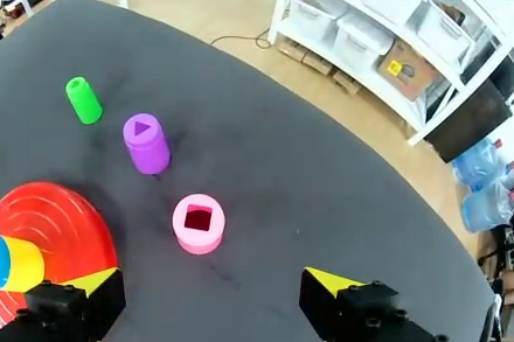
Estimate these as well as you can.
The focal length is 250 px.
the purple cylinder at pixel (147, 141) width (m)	0.033
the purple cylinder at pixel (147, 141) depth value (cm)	18.5
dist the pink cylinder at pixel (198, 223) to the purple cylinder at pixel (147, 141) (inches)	2.9
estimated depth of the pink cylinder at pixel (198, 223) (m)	0.169
